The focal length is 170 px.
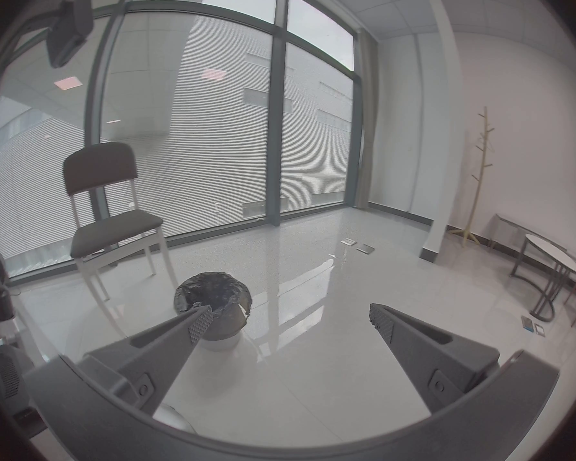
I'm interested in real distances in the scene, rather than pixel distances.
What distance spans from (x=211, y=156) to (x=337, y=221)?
148.2 cm

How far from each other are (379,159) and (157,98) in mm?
2807

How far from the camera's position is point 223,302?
55.9cm

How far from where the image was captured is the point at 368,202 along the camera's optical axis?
2.472 metres

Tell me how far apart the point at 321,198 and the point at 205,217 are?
151.9cm

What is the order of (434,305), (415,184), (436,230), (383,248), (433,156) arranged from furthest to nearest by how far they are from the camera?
(415,184) > (433,156) > (383,248) > (436,230) > (434,305)

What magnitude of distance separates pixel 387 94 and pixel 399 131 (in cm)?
61.9

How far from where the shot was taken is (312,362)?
0.513 meters

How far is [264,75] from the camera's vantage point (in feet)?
4.056

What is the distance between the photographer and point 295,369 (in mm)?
487

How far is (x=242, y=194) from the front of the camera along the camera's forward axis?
1.554 m

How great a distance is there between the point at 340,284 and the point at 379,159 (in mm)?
2250

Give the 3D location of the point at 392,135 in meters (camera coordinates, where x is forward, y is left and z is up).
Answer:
(2.012, -1.562, 1.400)

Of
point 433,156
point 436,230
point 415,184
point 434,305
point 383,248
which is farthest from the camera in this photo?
point 415,184

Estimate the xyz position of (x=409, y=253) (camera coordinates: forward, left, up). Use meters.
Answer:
(1.252, -1.054, -0.205)

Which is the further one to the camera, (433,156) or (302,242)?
(433,156)

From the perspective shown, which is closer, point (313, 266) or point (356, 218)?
point (313, 266)

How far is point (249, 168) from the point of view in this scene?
150.5cm

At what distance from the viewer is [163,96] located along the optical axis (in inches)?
32.94

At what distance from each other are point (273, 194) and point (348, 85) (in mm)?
2081

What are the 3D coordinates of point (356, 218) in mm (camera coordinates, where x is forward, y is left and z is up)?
(2068, -890, 153)

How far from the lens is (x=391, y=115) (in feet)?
6.259

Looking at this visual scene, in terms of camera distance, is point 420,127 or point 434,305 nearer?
point 434,305
